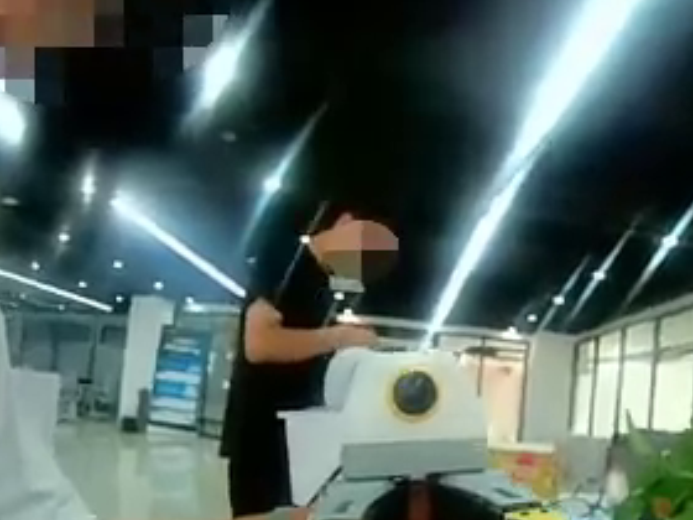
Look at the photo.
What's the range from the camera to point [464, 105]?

The camera is 318 cm from point [464, 105].

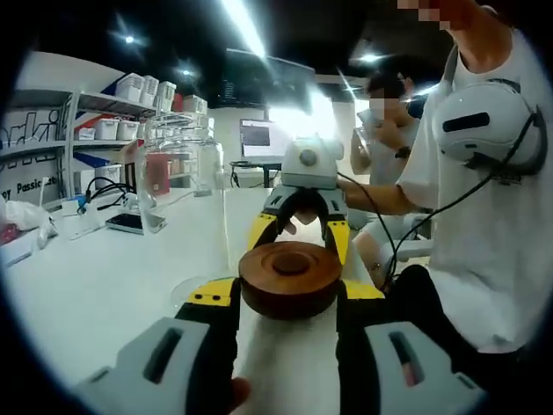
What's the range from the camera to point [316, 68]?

The camera is 288 cm from point [316, 68].

